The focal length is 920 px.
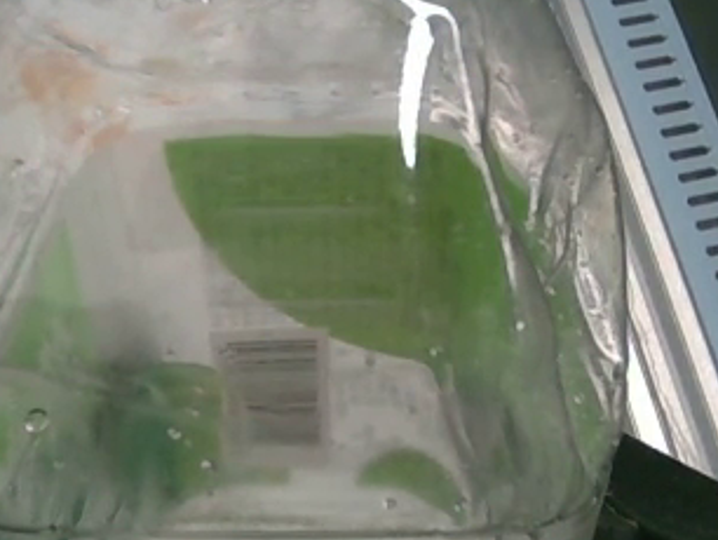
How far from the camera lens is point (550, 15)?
1.383 feet

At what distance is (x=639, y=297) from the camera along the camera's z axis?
38.6 cm

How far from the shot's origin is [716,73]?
1.377 feet

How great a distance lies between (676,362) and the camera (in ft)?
1.245

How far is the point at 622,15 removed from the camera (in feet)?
1.387

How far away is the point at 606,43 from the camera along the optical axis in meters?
0.417

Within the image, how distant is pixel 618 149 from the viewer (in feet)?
1.325

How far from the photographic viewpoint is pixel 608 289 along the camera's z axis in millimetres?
384
